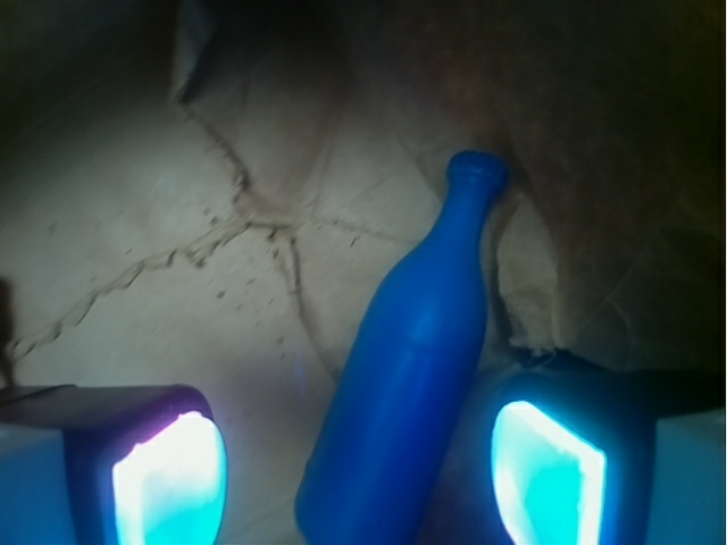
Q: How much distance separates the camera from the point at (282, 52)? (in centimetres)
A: 12.4 cm
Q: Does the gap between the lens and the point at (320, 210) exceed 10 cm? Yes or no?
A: yes
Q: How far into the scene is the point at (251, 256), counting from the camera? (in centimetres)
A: 13.1 cm
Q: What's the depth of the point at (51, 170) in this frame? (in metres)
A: 0.128 m
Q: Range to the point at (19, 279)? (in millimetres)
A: 125 mm
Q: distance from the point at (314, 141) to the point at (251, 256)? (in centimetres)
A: 4.5 cm
